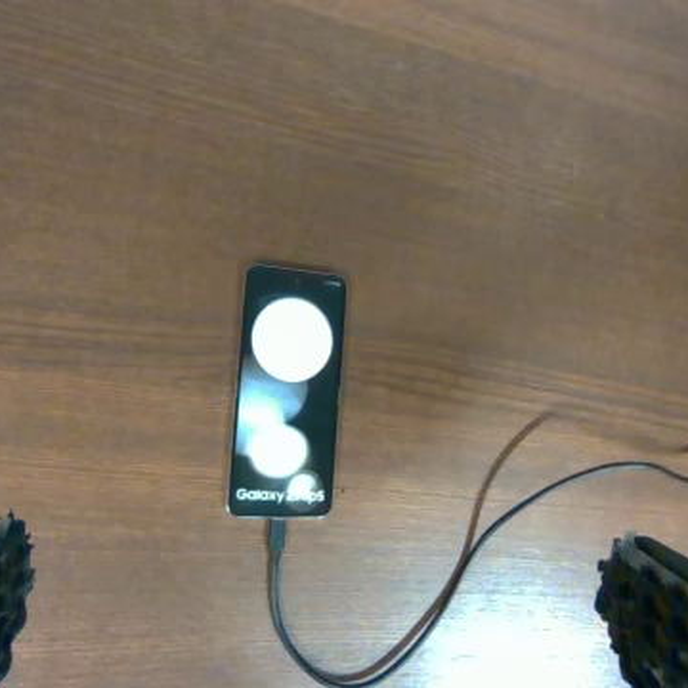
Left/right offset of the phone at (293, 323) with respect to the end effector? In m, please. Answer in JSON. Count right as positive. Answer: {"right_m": -0.025}
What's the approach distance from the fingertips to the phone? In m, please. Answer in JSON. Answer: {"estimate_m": 0.312}
